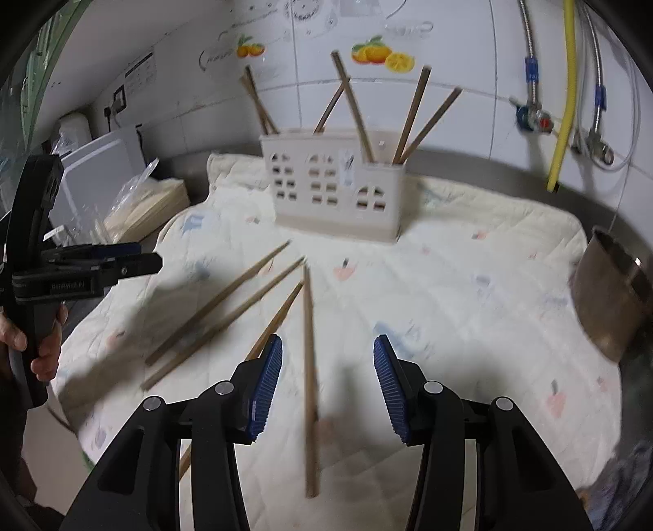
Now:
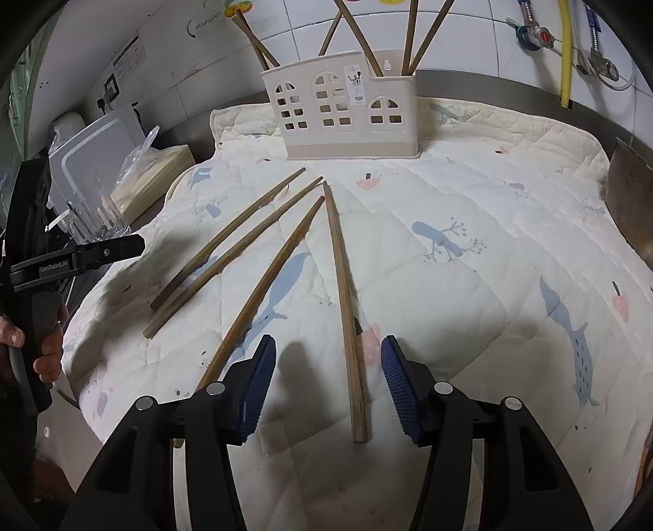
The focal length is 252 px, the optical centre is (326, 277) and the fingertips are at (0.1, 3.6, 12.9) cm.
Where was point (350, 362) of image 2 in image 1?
[308, 442]
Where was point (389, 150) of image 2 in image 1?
[369, 233]
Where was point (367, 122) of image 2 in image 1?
[353, 205]
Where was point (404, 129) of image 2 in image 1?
[386, 216]
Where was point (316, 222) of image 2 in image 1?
[293, 310]
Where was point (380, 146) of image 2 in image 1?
[362, 228]
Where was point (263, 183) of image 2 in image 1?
[250, 249]
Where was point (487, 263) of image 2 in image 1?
[432, 369]
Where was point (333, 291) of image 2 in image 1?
[300, 382]
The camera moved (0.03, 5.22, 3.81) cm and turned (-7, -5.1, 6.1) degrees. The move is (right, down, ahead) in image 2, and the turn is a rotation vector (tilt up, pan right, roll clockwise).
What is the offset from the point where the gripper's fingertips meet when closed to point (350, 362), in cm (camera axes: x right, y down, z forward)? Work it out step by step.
Same point in image 1: (308, 442)
Lens distortion: too large to triangulate
Depth ≈ 12.4 cm
Right of the camera ≈ 1.3 cm
Down from the camera ≈ 4.4 cm
Offset = (right, down, depth) − fingertips = (1.3, 4.4, 12.4) − (0.1, 3.6, 12.9) = (1.2, 0.8, -0.5) cm
Between the fingers? yes
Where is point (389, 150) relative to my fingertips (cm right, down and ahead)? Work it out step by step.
Same point in image 1: (369, 233)
Lens distortion: too large to triangulate
Depth ≈ 27.6 cm
Right of the camera ≈ 7.8 cm
Down from the camera ≈ -15.7 cm
Offset = (right, down, depth) − fingertips = (7.8, -15.7, 27.6) − (0.1, 3.6, 12.9) = (7.7, -19.3, 14.7) cm
Between the fingers? no
